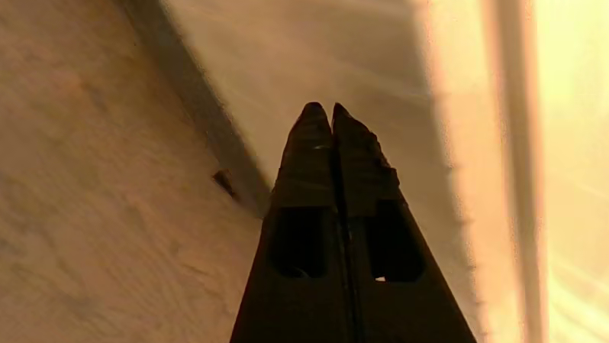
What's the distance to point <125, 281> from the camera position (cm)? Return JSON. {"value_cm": 62.9}
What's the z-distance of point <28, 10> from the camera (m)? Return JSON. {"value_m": 0.465}
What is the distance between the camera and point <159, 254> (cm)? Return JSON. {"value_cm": 64.6}
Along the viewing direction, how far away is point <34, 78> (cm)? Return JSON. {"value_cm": 48.5}
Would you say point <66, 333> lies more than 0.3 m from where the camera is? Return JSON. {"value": true}
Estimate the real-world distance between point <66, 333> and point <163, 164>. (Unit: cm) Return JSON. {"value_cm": 24.1}
